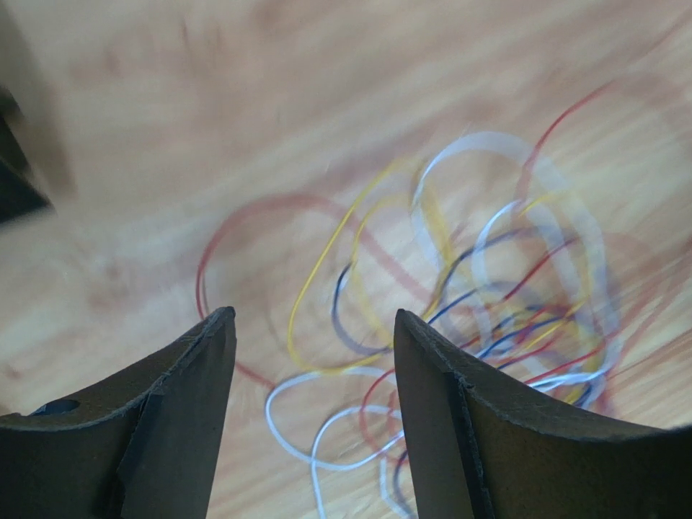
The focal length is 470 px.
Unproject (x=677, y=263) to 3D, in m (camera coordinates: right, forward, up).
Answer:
(0.214, 0.315, -0.003)

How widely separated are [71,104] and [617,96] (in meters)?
0.311

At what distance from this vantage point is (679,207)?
309mm

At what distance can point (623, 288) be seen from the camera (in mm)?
309

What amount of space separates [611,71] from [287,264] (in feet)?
0.737

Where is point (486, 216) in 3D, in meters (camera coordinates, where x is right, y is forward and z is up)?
(0.083, 0.284, 0.025)

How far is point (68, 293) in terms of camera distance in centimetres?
24.2

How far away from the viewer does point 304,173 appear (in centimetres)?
25.9

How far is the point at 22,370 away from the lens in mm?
243

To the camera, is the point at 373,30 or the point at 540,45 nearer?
the point at 373,30

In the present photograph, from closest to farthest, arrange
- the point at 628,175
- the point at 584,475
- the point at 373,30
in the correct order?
the point at 584,475
the point at 373,30
the point at 628,175

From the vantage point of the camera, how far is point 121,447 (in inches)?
2.42

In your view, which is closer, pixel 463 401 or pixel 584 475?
pixel 584 475

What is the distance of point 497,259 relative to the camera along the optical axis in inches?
11.38

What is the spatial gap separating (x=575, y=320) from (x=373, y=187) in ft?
0.517

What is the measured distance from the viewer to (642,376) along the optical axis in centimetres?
32.1

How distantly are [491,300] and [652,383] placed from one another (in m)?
0.134

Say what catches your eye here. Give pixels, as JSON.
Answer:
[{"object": "cables", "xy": [488, 292]}]
